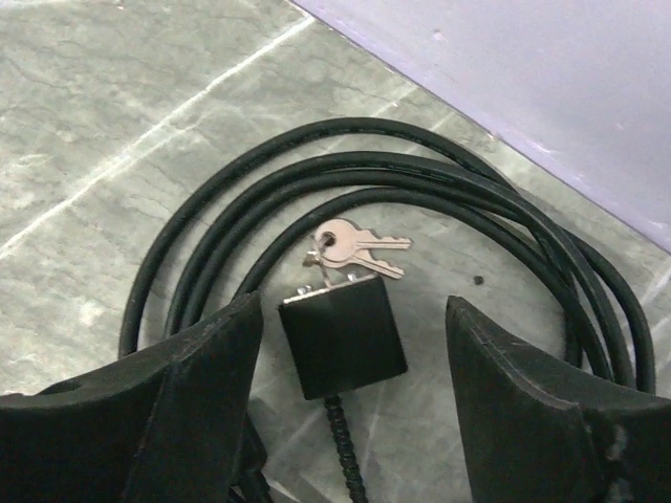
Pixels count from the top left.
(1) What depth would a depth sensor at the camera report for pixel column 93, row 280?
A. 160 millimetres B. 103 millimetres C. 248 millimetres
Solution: A.
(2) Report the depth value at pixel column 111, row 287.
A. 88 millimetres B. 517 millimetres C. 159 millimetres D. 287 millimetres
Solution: C.
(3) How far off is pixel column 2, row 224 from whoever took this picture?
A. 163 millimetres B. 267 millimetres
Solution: A.
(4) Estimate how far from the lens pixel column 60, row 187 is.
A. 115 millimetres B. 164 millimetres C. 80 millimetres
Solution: B.
